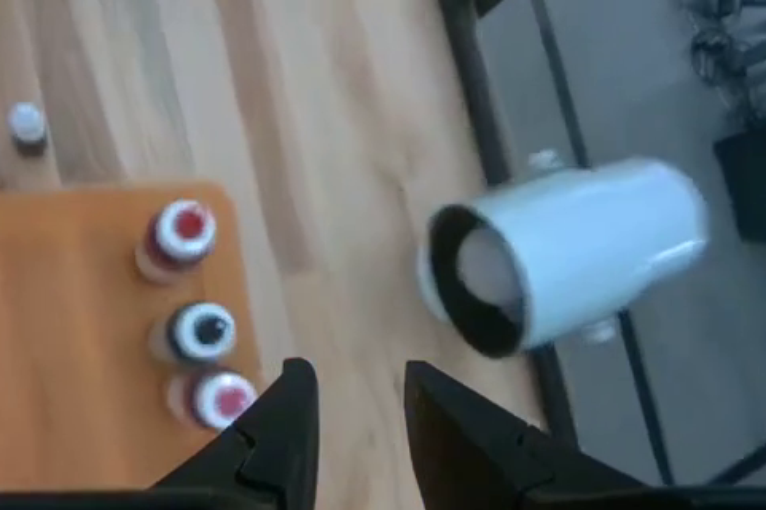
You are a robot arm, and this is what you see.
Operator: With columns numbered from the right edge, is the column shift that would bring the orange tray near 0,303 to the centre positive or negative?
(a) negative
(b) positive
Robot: a
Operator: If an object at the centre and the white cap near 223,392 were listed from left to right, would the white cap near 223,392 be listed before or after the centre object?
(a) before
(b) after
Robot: a
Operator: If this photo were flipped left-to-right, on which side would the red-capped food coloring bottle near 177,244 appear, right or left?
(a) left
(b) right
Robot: b
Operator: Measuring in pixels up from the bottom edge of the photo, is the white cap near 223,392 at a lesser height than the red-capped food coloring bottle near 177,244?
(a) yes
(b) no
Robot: a
